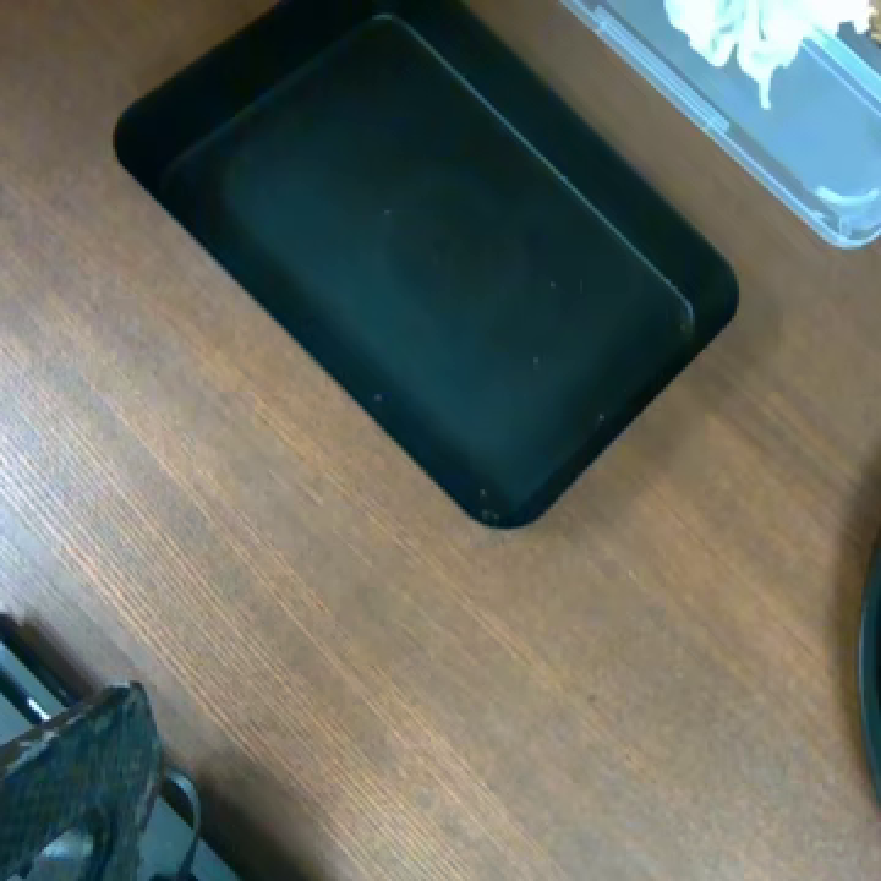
Q1. Project the fingertip-to-black tray located at x=453, y=243 vector onto the approach axis: how long is it? A rough figure will do.
A1. approx. 14 inches

Q2. which way to nudge the arm for the black tray located at x=453, y=243, left or right
A2. left

